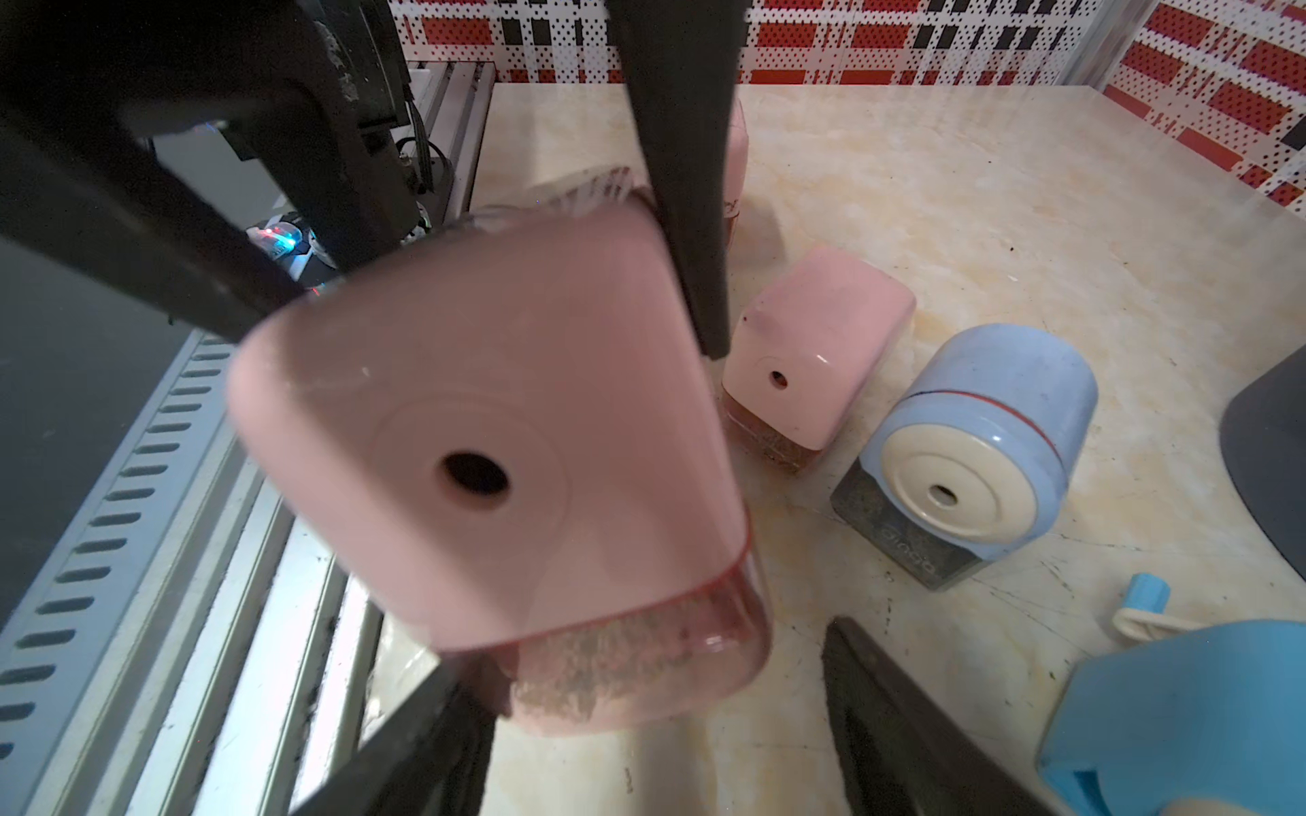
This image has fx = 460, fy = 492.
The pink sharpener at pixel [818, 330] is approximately 5.3 cm in width.
